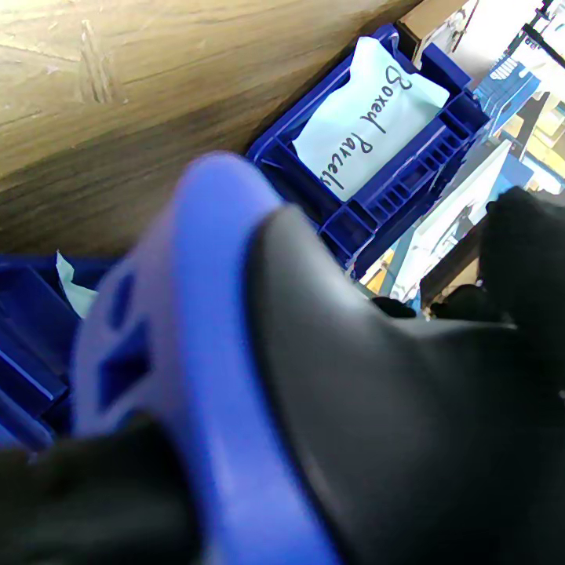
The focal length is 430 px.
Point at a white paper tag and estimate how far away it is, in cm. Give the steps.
Pixel: (378, 111)
Edges: (322, 181), (403, 69)
Apparent size = √((403 − 322)² + (181 − 69)²) = 138 px
Real size ≈ 12.8 cm
Distance from the camera = focal length × real size / apparent size = 430 × 12.8 / 138 = 39.9 cm
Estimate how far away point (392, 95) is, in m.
0.401
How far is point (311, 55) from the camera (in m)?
0.372
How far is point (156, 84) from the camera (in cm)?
26.1
